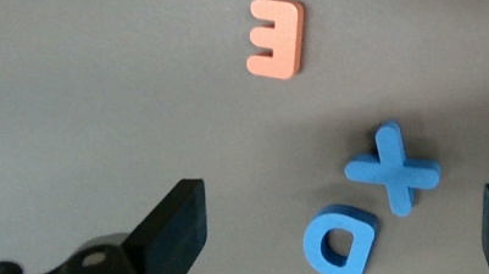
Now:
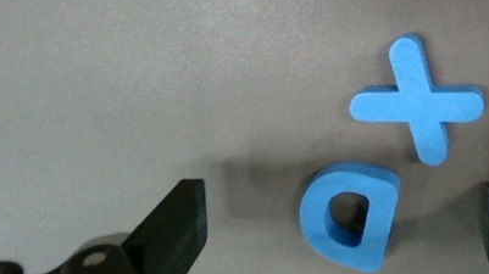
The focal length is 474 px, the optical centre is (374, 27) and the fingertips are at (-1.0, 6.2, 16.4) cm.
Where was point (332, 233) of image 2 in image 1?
[325, 256]
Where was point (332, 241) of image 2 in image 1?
[325, 261]
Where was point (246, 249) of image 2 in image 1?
[260, 261]
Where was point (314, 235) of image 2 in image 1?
[312, 256]
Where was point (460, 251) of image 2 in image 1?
out of view
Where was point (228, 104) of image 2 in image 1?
[254, 160]
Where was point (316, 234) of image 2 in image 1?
[314, 255]
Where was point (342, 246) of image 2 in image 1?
[332, 265]
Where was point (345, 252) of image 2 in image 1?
[334, 270]
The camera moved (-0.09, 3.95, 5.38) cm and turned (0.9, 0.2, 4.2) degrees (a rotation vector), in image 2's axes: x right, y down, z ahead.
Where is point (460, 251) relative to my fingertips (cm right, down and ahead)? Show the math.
In image 1: out of view, so can't triangulate
Depth by eye ≈ 14.7 cm
Right of the camera = (x − centre x) × depth ÷ focal length = (460 − 374) × 14.7 ÷ 474 = 2.7 cm
Down from the camera = (y − centre y) × depth ÷ focal length = (251 − 27) × 14.7 ÷ 474 = 6.9 cm
From the fingertips = (right, down, depth) − fingertips = (2.7, 6.9, 14.7) − (-1.0, 6.2, 16.4) = (3.7, 0.7, -1.7) cm
Would closing now pinch that exact spot? maybe
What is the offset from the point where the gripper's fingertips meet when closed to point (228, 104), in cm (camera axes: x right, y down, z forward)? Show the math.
In image 1: (254, 160)
Lens distortion: small
Corrected for the turn = (254, 160) rotated by (-0.9, -0.2, -4.2) degrees = (262, 177)
Disparity in y = 177 − 104 = 73 px
Pixels from centre = 177 − 27 = 150 px
Depth = (focal length × move down − pixels from centre × move ahead) ÷ disparity = (474 × 3.95 − 150 × 5.38) ÷ 73 = (1872.3 − 807) ÷ 73 = 1065.3 ÷ 73 = 14.6 cm
Right of the camera = (x − centre x) × depth ÷ focal length = (228 − 374) × 14.6 ÷ 474 = -4.5 cm
Down from the camera = (y − centre y) × depth ÷ focal length = (104 − 27) × 14.6 ÷ 474 = 2.4 cm
From the fingertips = (right, down, depth) − fingertips = (-4.5, 2.4, 14.6) − (-1.0, 6.2, 16.4) = (-3.5, -3.8, -1.8) cm
Would closing now pinch that exact spot? no
